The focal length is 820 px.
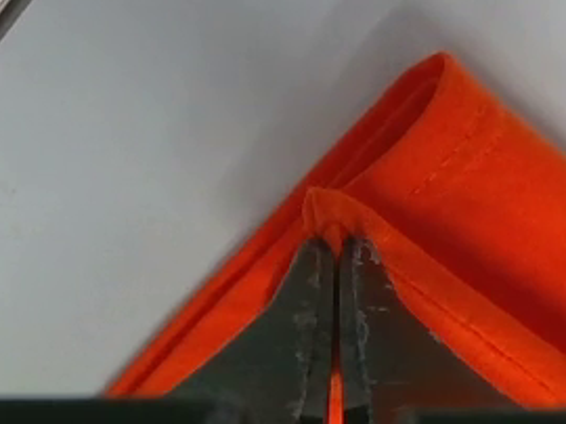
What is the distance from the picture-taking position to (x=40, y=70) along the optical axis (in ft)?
0.542

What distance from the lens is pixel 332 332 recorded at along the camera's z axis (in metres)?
0.101

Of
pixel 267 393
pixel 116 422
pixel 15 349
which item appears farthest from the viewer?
pixel 15 349

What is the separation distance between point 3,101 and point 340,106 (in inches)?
2.72

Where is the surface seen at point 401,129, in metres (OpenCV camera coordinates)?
(0.025, -0.018, 0.170)

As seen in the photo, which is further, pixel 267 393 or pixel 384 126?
pixel 384 126

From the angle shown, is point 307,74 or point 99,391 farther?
point 99,391

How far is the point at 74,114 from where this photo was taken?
16.9 centimetres

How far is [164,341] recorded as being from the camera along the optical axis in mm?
189

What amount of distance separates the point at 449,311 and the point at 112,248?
0.252 feet

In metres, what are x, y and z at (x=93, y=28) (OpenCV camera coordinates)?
(-0.038, -0.037, 0.162)

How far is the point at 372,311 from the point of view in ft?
0.347

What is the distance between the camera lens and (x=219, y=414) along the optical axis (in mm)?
36

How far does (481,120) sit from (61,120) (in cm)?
8.7

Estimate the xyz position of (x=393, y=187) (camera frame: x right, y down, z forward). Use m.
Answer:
(0.024, -0.006, 0.173)

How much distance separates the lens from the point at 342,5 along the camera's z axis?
162 millimetres

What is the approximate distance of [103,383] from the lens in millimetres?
191

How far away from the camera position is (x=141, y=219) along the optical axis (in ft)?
0.587

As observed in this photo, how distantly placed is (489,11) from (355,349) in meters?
0.098

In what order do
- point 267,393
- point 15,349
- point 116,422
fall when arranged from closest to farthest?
point 116,422 → point 267,393 → point 15,349

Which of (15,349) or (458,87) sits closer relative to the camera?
(458,87)
